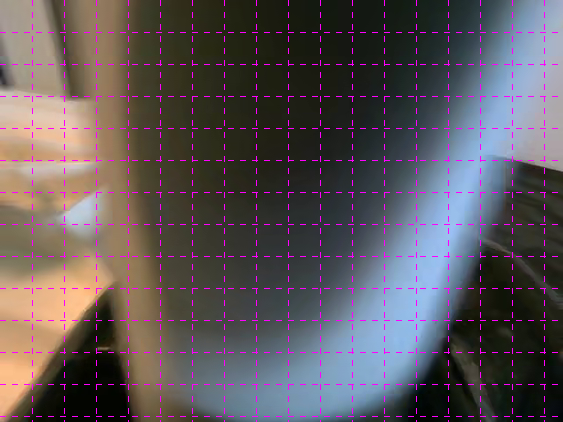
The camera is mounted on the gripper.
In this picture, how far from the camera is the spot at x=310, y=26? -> about 41 millimeters
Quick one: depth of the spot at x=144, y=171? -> about 49 millimeters
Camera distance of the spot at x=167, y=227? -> about 51 millimeters
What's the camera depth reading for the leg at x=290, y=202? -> about 49 millimeters
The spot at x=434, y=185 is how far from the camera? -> about 51 millimeters
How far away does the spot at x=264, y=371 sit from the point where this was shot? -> about 61 millimeters
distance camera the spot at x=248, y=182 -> about 47 millimeters
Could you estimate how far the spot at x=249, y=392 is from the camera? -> about 62 millimeters
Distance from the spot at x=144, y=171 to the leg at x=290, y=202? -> about 20 millimeters
